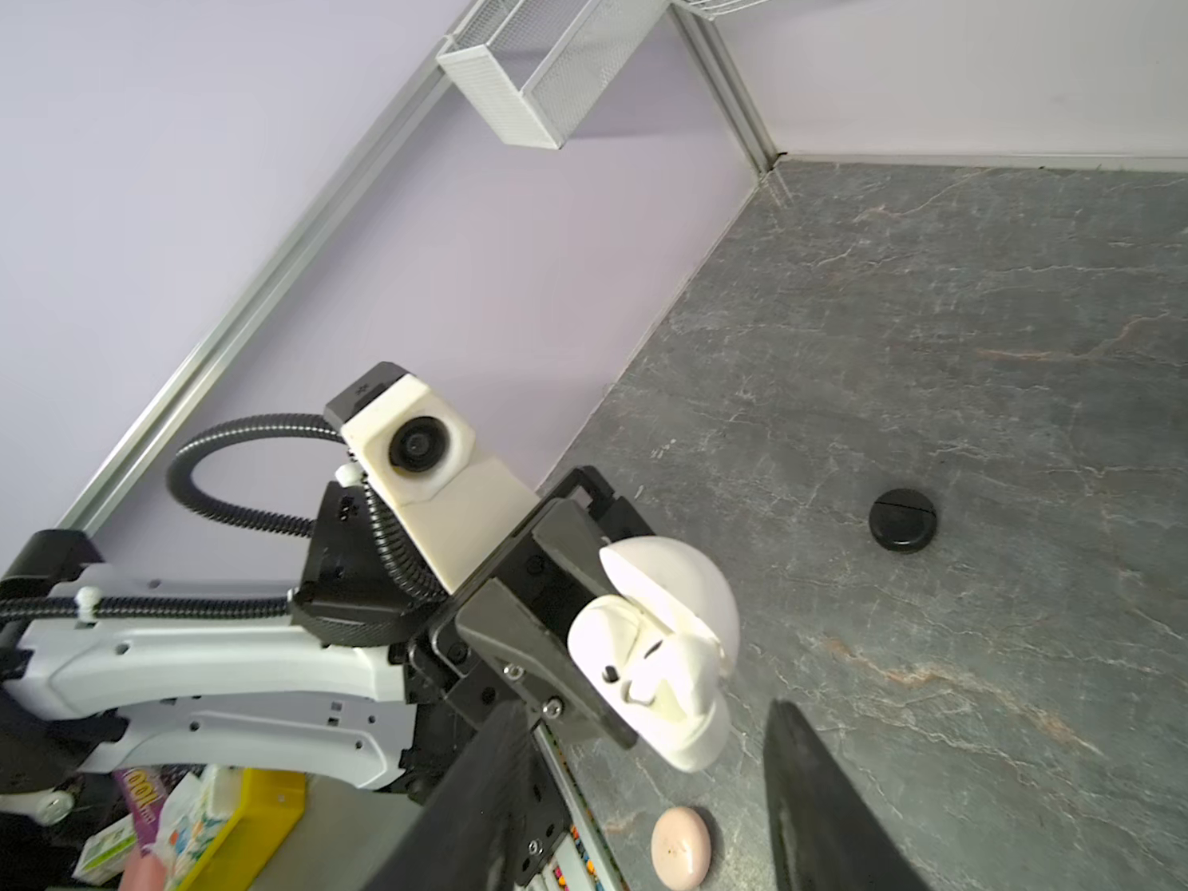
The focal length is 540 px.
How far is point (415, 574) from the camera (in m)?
0.253
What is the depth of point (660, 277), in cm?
80.1
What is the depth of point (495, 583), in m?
0.200
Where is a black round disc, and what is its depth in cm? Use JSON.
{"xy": [904, 518], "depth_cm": 41.8}
